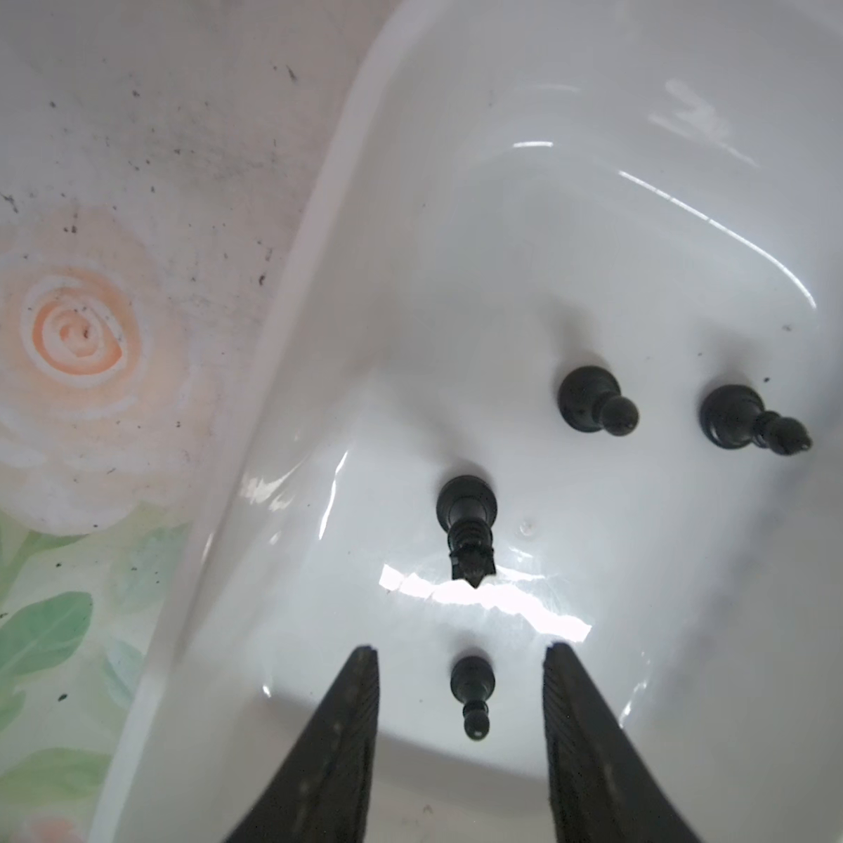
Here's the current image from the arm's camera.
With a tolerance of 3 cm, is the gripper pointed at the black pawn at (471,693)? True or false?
false
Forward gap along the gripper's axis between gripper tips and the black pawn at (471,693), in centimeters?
4.0 cm
